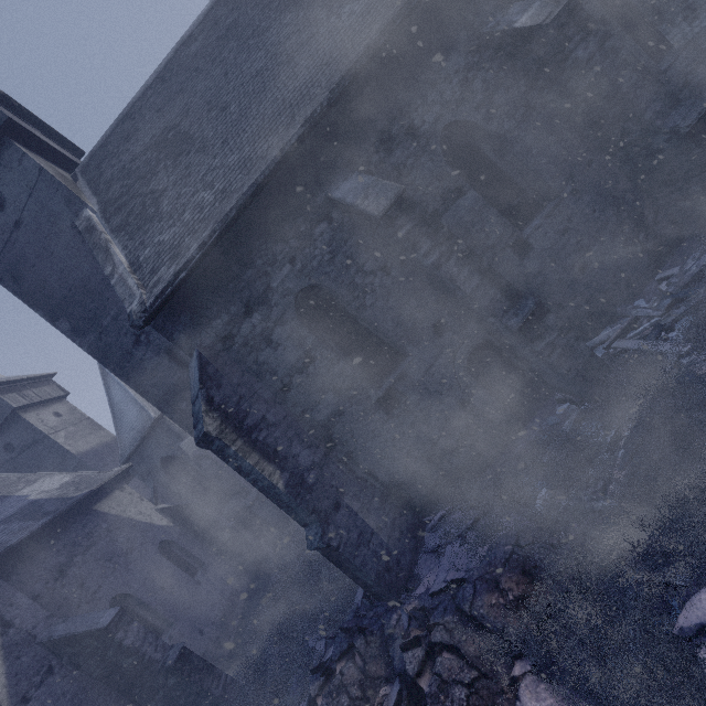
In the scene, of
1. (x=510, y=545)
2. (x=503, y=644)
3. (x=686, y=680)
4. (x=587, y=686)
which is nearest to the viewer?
(x=686, y=680)

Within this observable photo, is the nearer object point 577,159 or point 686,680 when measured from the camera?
point 686,680

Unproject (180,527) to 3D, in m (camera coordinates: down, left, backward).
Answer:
(7.41, 7.32, -14.96)

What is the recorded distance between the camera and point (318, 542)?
20.3ft

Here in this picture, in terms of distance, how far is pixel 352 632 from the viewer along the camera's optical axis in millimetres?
6281

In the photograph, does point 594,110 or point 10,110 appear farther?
point 10,110

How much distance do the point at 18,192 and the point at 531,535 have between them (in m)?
13.5

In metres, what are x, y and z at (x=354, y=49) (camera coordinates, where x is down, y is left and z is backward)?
(-5.78, -0.03, -6.72)

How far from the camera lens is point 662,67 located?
7.40 metres

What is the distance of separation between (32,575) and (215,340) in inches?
369

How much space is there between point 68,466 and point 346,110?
69.4 feet

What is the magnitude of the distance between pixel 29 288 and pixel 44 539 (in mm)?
7668

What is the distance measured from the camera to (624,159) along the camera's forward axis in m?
6.93

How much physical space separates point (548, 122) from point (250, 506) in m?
15.6

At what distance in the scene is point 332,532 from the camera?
6.29 metres

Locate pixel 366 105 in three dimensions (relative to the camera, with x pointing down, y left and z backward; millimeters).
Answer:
(-4810, -268, -6855)

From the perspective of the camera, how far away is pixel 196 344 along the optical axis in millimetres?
7012

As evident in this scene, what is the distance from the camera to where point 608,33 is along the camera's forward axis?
5.95 meters

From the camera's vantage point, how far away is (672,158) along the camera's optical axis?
6297 mm

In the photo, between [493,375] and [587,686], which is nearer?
[587,686]

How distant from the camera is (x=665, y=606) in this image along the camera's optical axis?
351cm

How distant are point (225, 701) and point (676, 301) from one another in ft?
44.2

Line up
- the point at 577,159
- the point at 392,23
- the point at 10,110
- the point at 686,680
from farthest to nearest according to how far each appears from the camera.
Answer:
the point at 10,110
the point at 577,159
the point at 392,23
the point at 686,680
